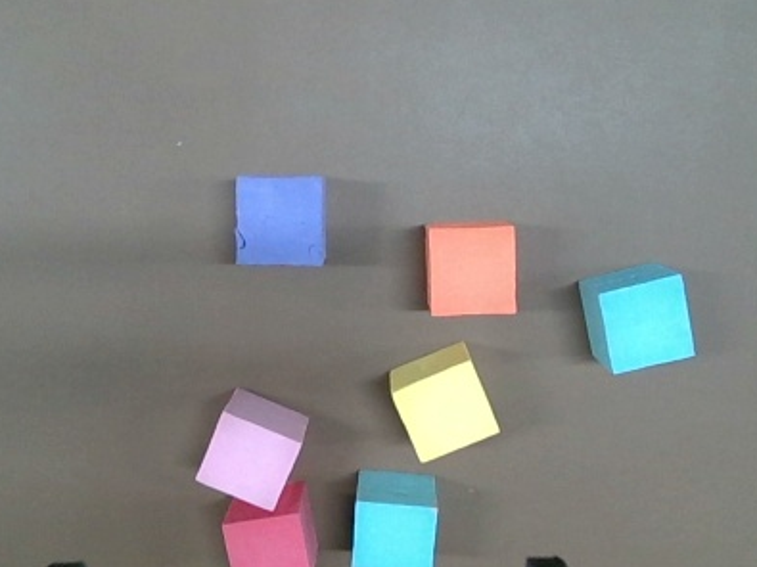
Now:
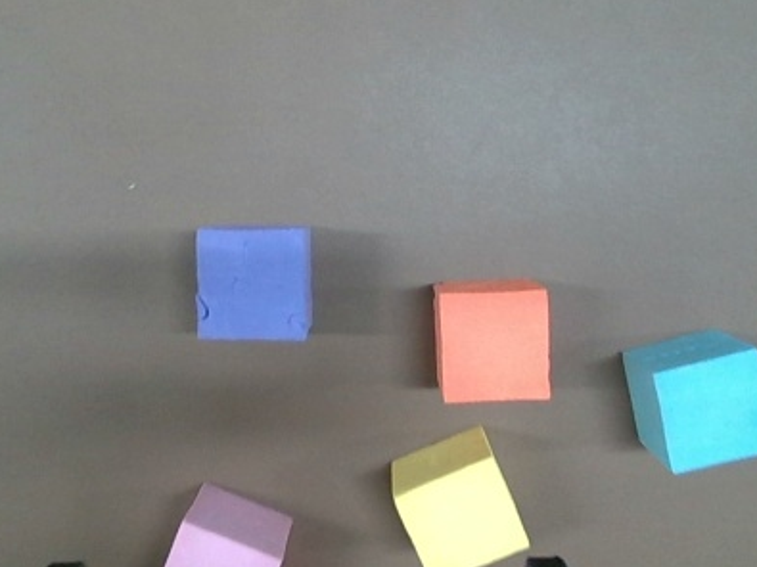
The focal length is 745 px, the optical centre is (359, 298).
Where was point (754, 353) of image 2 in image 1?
[678, 278]
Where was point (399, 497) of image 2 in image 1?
[396, 393]
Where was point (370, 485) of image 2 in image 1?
[373, 390]
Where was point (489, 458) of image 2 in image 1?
[468, 363]
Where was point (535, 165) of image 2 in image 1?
[509, 127]
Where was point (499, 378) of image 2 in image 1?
[475, 296]
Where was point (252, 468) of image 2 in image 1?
[276, 375]
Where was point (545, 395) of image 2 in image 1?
[512, 310]
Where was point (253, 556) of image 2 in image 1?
[279, 440]
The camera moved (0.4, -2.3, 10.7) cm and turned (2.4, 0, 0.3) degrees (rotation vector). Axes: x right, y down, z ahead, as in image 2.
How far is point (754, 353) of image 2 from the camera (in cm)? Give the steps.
In image 1: (678, 278)
Lens distortion: small
Corrected for the turn = (678, 278) rotated by (-2.4, 0, -0.3) degrees = (678, 308)
Disparity in x = 678 - 754 = -76 px
Pixels from centre = 678 - 359 = 319 px
Depth = (focal length * move right - pixels from centre * move ahead) / disparity = (745 * 0.4 - 319 * 10.7) / (-76) = (298 - 3413.3) / (-76) = -3115.3 / (-76) = 41.0 cm
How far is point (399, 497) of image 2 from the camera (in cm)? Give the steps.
In image 1: (396, 393)
Lens distortion: small
Corrected for the turn = (396, 393) rotated by (-2.4, 0, -0.3) degrees = (397, 425)
Disparity in y = 425 - 497 = -72 px
Pixels from centre = 425 - 298 = 127 px
Depth = (focal length * move down - pixels from centre * move ahead) / disparity = (745 * (-2.3) - 127 * 10.7) / (-72) = (-1713.5 - 1358.9) / (-72) = -3072.4 / (-72) = 42.7 cm
